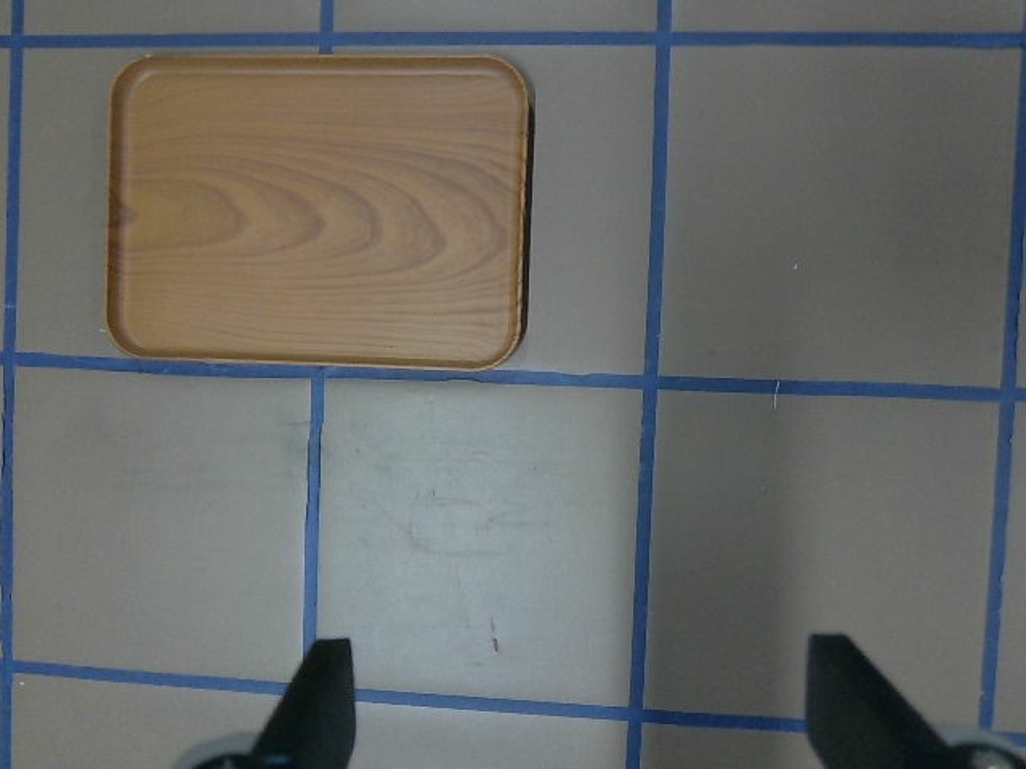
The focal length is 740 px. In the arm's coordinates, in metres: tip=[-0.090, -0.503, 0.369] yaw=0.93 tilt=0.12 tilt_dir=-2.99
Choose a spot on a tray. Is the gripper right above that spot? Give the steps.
Tray: at (318, 209)
Spot straight below the gripper: (582, 457)
Error right in the image ≈ -0.189 m
Error up in the image ≈ 0.183 m
Image right, in the arm's axes = (cos(yaw), sin(yaw)) = (cos(0.93), sin(0.93)) = (0.598, 0.802)
Image up, in the arm's axes = (-sin(yaw), cos(yaw)) = (-0.802, 0.598)
Move = error right * image right + error up * image up = -0.189 * (0.598, 0.802) + 0.183 * (-0.802, 0.598) = (-0.260, -0.042) m
Goal = tip + move = (-0.090, -0.503) + (-0.260, -0.042) = (-0.350, -0.545) m
Distance to move = sqrt((-0.260)^2 + (-0.042)^2) = 0.263 m
Lined up (within 0.02 m)? 0.263 >= 0.02, so no
